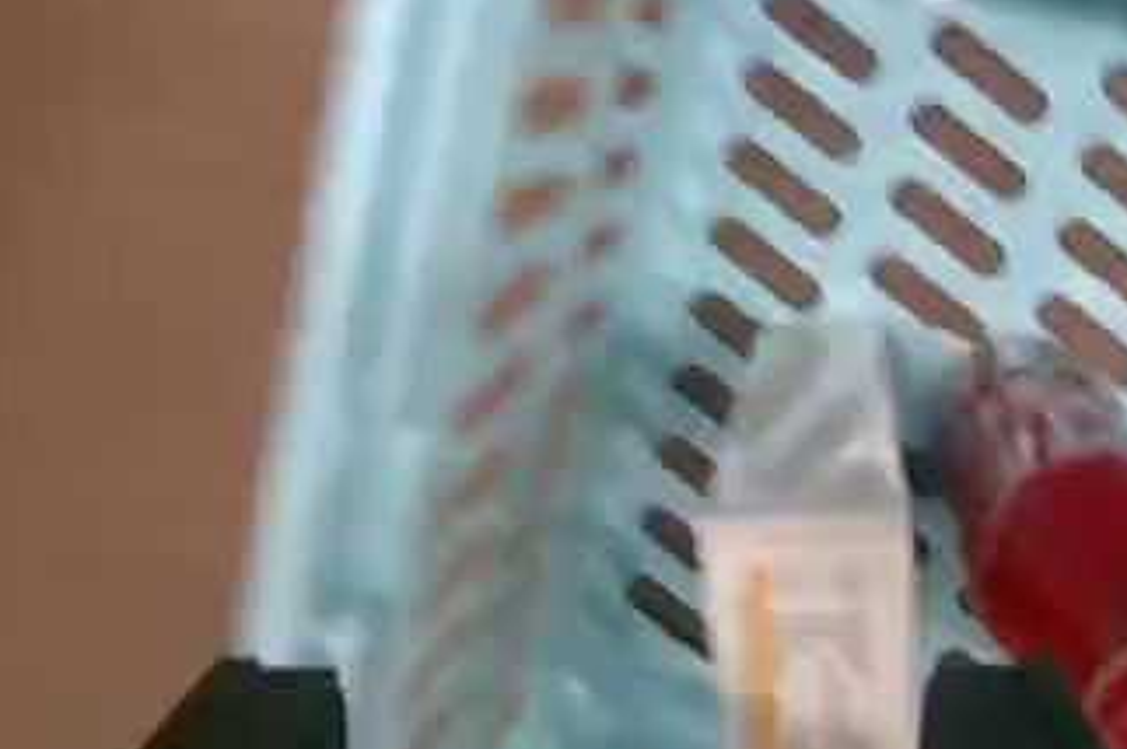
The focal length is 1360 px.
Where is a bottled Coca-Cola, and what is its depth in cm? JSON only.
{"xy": [1100, 579], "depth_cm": 24.6}
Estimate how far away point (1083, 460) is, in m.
0.28
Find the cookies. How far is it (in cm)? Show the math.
Position in the image: (813, 666)
Endpoints: (719, 678), (914, 664)
Size in pixels = sqrt((914 - 719)^2 + (678 - 664)^2) = 196 px
True size: about 3.4 cm
Distance from the camera = focal length * true size / size in pixels = 1360 * 3.4 / 196 = 23.6 cm
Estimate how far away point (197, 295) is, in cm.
39.4
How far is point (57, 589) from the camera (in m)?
0.41
